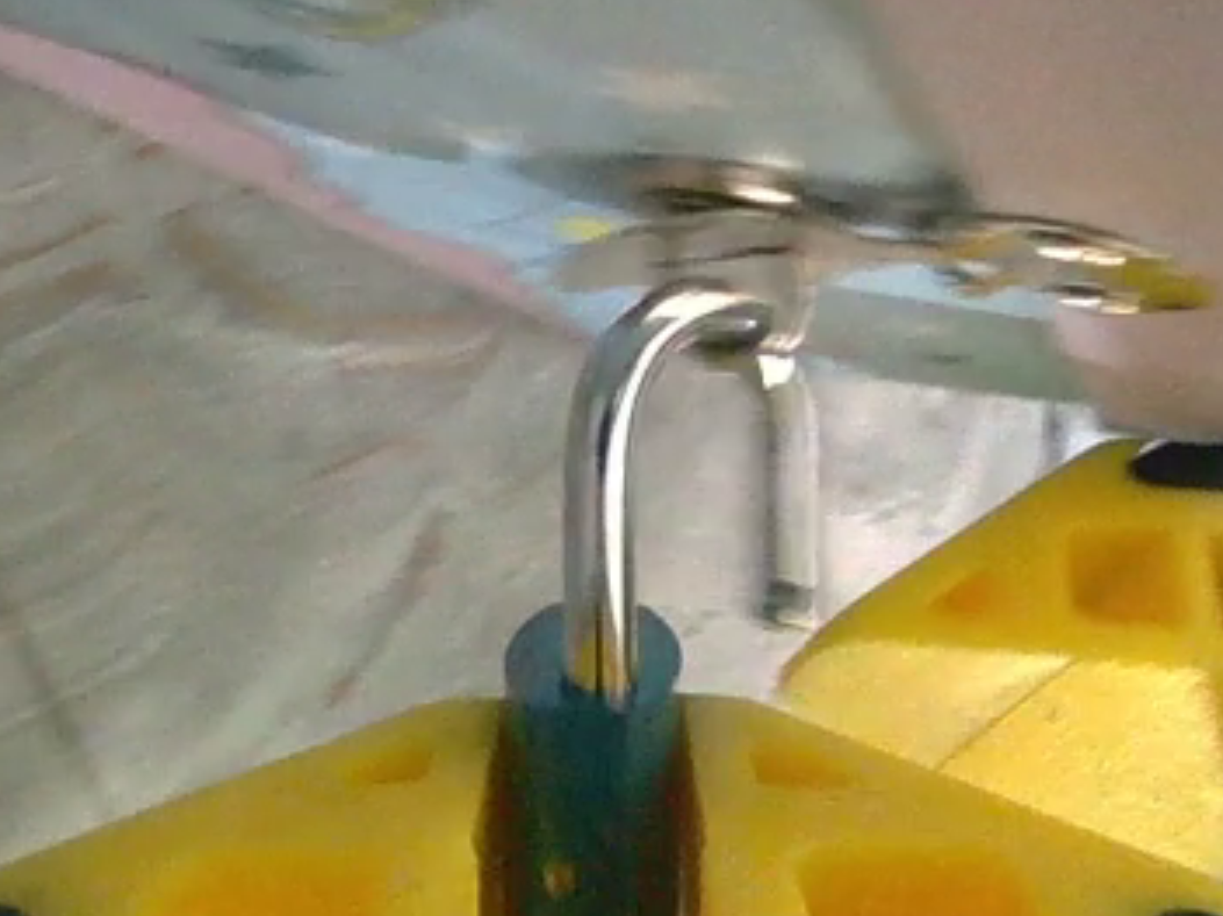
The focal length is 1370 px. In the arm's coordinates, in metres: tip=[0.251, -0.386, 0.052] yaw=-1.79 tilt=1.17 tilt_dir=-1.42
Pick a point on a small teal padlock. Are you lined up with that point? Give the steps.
Small teal padlock: pixel (590, 687)
Where the gripper would land if lowered straight down: (184, 683)
Error right in the picture: about -0.010 m (measured parallel to the ground, though from here the point appears right of the landing spot)
Error up in the picture: about 0.011 m
Picture right, in the arm's axes = (cos(yaw), sin(yaw)) = (cos(-1.79), sin(-1.79)) = (-0.217, -0.976)
Picture up, in the arm's axes = (-sin(yaw), cos(yaw)) = (0.976, -0.217)
Move = error right * picture right + error up * picture up = -0.010 * (-0.217, -0.976) + 0.011 * (0.976, -0.217) = (0.013, 0.007) m
Target = tip + move = (0.251, -0.386) + (0.013, 0.007) = (0.264, -0.379) m
Length of the move = sqrt(0.013^2 + 0.007^2) = 0.015 m
Lined up (within 0.02 m)? 0.015 < 0.02, so yes
